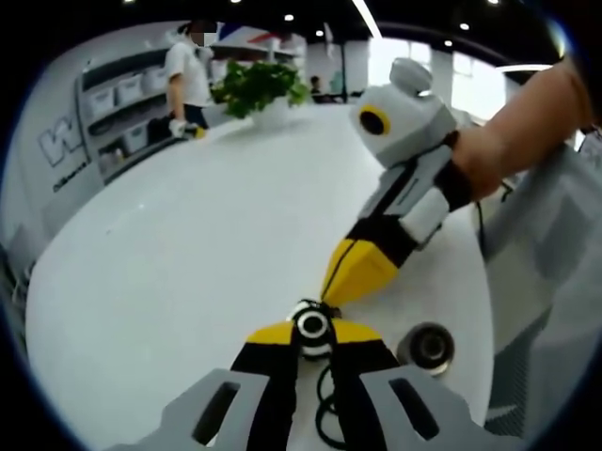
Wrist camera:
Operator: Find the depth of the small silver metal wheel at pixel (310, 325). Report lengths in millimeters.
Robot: 116
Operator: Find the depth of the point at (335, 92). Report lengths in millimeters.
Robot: 1694
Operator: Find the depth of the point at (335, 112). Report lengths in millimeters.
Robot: 1034
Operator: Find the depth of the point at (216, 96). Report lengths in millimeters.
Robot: 557
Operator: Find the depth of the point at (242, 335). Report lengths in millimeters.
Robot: 134
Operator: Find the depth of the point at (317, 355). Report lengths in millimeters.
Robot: 110
